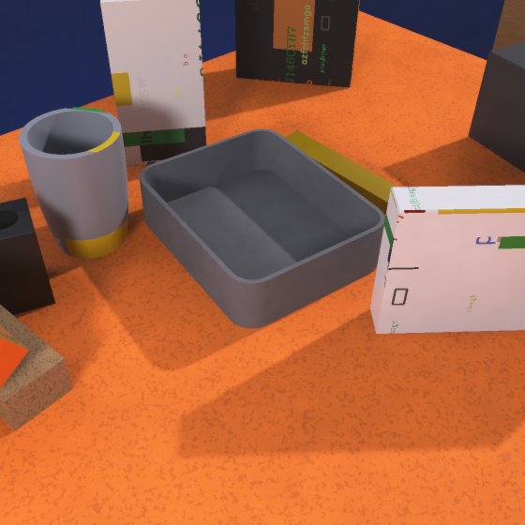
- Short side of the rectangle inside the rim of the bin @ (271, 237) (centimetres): 10.3
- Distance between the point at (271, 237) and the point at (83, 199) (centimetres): 12.2
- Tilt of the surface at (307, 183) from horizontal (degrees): 90
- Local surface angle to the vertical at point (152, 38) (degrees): 0
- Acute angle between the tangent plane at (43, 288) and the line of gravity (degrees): 0
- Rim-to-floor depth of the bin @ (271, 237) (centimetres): 3.3
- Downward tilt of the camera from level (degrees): 42
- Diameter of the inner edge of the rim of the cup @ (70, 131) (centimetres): 4.9
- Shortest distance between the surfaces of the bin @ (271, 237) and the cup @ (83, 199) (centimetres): 0.9
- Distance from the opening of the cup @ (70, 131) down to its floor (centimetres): 7.7
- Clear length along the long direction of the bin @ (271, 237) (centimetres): 12.9
